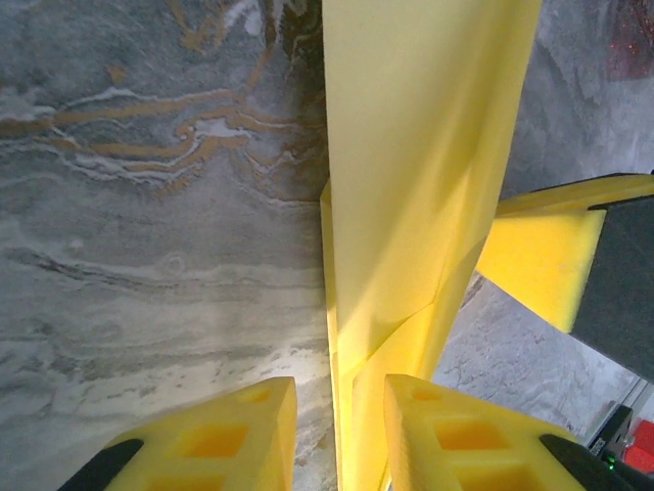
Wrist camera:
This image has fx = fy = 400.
<question>Depth of the surface at (452,24) from the viewer? No need to be exact. Answer in a sentence.</question>
<answer>The surface at (452,24) sits 11 cm from the camera.</answer>
<question>Ranking the surface at (269,196) and the surface at (546,178) by distance from the camera, which comes out farther? Answer in a sentence.</question>
<answer>Between the surface at (546,178) and the surface at (269,196), the one that lies farther from the camera is the surface at (546,178).</answer>
<question>Of the surface at (441,215) and the surface at (609,26), which has the smaller depth? Answer in a sentence.</question>
<answer>Between the surface at (441,215) and the surface at (609,26), the one that comes first in depth is the surface at (441,215).</answer>
<question>whether the surface at (174,158) is farther from the viewer than the surface at (605,203)</question>
<answer>Nope.</answer>
<question>Distance between the surface at (174,158) and the surface at (441,215) please
No need to be exact. Answer in a sentence.</question>
<answer>In the real scene, the surface at (174,158) and the surface at (441,215) are separated by 8 cm, point to point.</answer>
